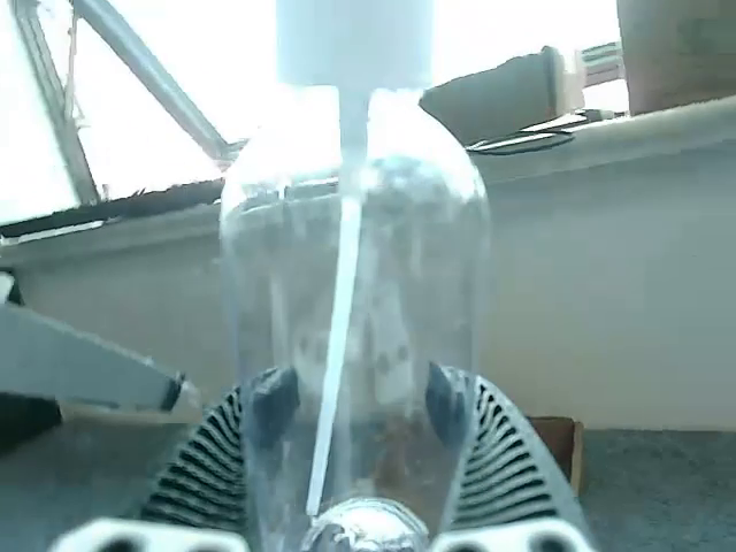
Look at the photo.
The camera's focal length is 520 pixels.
**What's the range from the camera to point (198, 223)? Tell me briefly.**
Along the camera's viewing axis, point (198, 223) is 539 mm out.

**Which sits further from the lens, point (637, 504) or point (595, 297)? Tell me briefly.**
Comparing point (637, 504) and point (595, 297), the more distant object is point (595, 297).

**Give me the direct distance from point (574, 146) to point (573, 138). Tell me briefly.**
distance from point (574, 146) to point (573, 138) is roughly 7 mm

**Estimate the camera's range to point (573, 138). Tell me briefly.**
From the lens, point (573, 138) is about 390 mm away.

